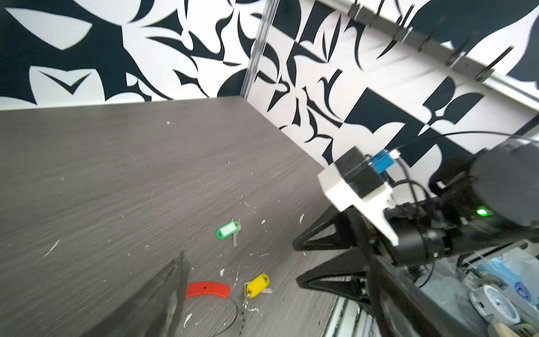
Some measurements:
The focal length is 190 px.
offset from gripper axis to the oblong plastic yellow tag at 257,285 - 3.1 cm left / 24.9 cm down
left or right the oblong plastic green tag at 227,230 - Left
